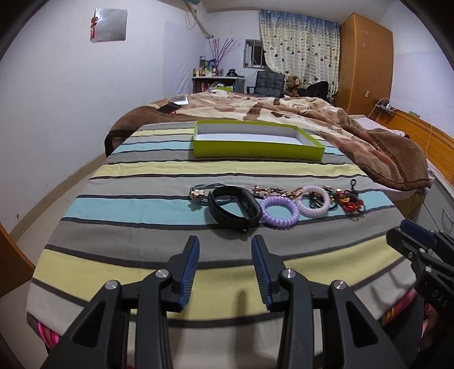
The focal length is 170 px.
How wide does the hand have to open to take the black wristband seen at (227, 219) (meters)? 0.059
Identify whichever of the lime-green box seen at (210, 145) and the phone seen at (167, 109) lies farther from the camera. phone
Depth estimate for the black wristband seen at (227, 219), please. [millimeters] 177
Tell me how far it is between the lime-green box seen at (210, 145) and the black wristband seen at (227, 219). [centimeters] 17.3
